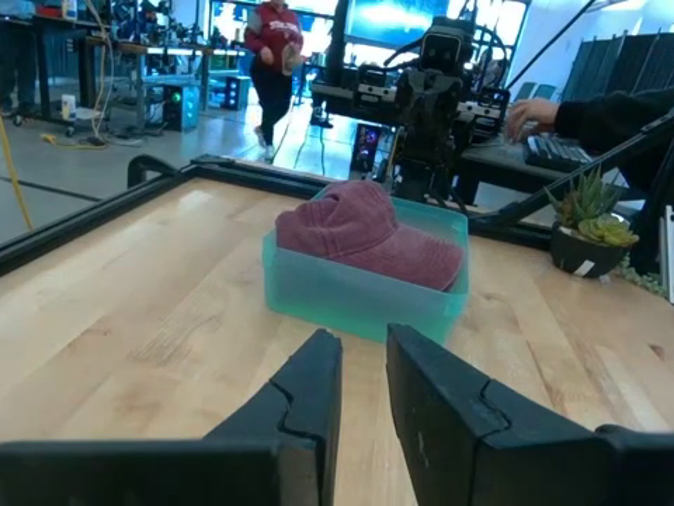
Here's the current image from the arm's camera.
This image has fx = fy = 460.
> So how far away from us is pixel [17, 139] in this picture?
About 142.9 inches
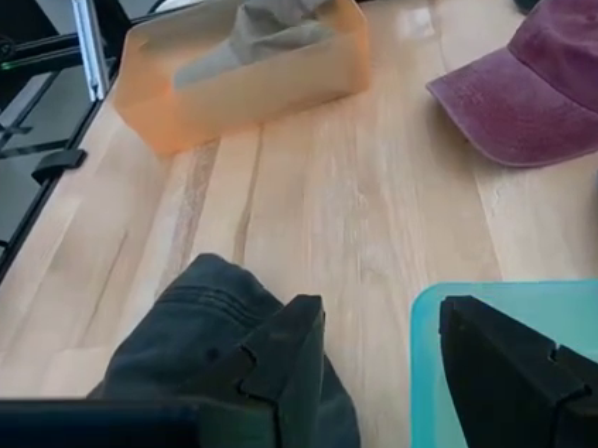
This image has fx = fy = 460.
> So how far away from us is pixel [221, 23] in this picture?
About 22.1 inches
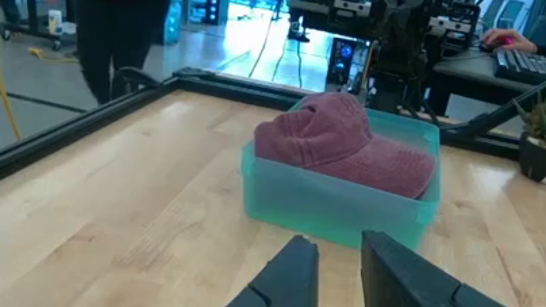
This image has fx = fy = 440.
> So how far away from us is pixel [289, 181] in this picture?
About 15.8 inches
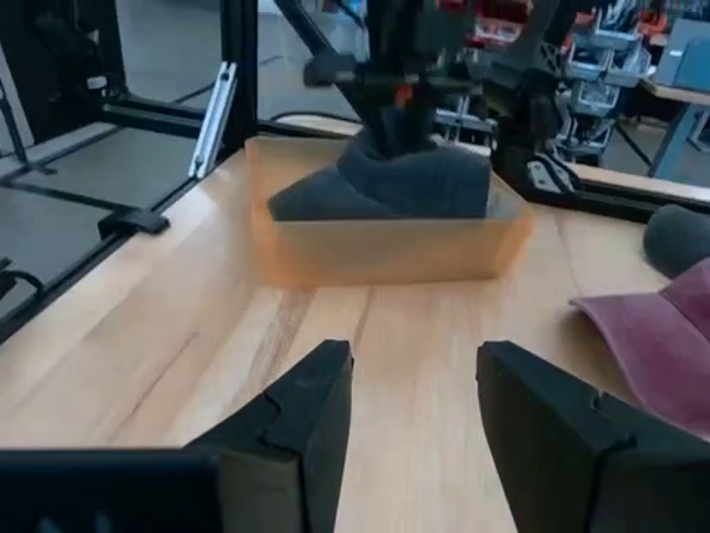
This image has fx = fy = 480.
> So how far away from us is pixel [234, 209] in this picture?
About 20.0 inches
